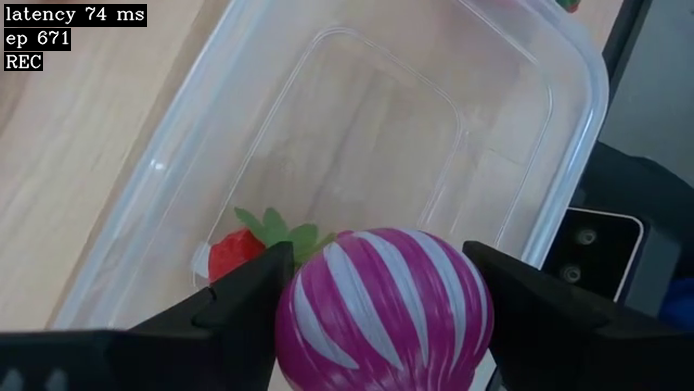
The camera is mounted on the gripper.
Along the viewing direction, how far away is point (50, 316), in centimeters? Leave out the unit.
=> 12.5
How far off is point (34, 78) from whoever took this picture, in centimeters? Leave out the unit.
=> 12.0
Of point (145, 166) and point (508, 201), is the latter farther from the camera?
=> yes
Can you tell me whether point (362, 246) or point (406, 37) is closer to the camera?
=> point (362, 246)
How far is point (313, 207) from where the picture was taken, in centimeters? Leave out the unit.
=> 15.0
